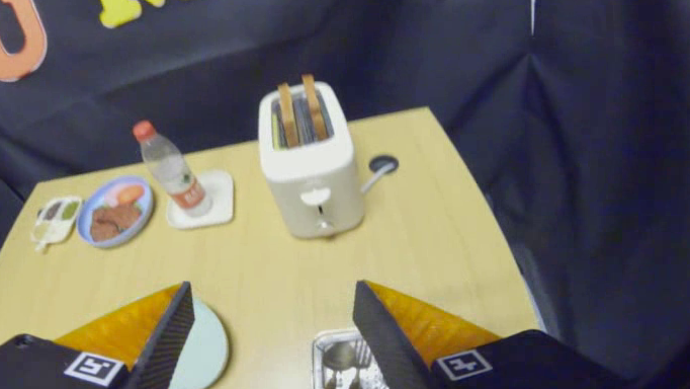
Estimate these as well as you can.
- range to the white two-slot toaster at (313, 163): 15.4 inches
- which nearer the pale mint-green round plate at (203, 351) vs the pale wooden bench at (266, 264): the pale mint-green round plate
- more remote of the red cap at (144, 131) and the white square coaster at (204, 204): the white square coaster
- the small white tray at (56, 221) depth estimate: 21.3 inches
